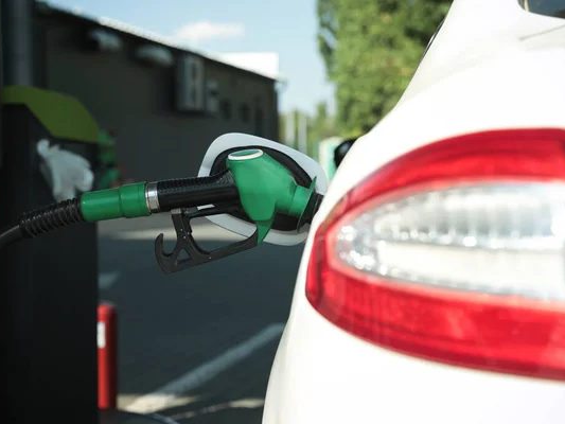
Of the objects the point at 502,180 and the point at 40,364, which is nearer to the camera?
the point at 502,180

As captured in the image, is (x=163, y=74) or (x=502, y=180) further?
(x=163, y=74)

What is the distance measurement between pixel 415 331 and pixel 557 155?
26 cm

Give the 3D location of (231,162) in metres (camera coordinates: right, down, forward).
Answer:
(-0.10, -0.10, 1.56)

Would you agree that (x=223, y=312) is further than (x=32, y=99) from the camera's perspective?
Yes

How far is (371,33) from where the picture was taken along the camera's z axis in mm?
24936

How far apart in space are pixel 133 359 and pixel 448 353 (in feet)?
16.4

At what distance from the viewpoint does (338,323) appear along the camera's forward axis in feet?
3.20

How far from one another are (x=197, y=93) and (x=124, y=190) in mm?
30502

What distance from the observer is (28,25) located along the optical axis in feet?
10.00

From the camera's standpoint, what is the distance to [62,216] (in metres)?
1.70

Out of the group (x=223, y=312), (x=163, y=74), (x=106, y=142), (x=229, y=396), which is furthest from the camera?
(x=163, y=74)

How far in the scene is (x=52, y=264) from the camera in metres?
2.89

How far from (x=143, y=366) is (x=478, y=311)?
4.80 m

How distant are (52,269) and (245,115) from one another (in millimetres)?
35258

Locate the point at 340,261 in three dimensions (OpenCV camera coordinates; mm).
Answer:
(74, 63, 1003)

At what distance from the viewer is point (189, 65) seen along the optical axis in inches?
1202

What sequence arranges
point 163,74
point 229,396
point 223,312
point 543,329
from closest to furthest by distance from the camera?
1. point 543,329
2. point 229,396
3. point 223,312
4. point 163,74

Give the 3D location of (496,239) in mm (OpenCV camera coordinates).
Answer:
(238, 30, 873)

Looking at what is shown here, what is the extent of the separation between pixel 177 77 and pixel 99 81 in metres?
4.73

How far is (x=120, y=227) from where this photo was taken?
2038cm

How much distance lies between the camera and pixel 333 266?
1012 millimetres

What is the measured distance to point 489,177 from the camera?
0.89 metres
